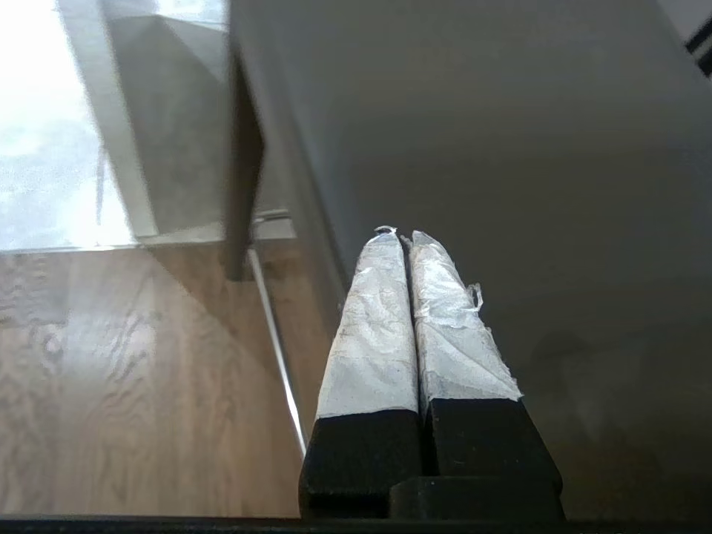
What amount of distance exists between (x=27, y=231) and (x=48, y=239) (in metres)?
0.036

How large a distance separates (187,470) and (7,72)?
0.845 m

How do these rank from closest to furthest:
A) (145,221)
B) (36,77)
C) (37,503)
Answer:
1. (37,503)
2. (145,221)
3. (36,77)

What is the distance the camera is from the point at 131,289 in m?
0.806

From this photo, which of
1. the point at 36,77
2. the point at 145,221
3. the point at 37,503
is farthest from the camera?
the point at 36,77

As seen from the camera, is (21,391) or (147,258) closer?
(21,391)

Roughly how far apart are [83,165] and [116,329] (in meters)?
0.334

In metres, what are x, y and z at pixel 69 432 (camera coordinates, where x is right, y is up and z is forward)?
(-0.417, -0.240, 0.697)

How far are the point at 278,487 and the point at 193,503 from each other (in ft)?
0.401

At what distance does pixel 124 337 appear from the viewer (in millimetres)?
770

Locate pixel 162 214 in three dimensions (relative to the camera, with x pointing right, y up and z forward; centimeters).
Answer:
(-34.9, 9.4, 87.4)

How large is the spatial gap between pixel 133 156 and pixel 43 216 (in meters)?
0.243

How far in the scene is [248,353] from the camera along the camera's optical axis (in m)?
0.801

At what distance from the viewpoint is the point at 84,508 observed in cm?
68.1

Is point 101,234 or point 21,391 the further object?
point 101,234

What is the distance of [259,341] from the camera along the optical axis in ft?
2.672

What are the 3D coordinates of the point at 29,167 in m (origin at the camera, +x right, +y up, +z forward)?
(-0.585, 0.179, 0.867)

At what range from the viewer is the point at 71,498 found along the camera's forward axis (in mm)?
665

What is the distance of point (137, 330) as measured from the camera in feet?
2.557

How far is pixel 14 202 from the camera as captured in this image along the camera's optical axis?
0.833 m

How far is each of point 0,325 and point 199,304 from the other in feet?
0.970

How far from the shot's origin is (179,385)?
0.756 m

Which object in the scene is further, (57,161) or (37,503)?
(57,161)
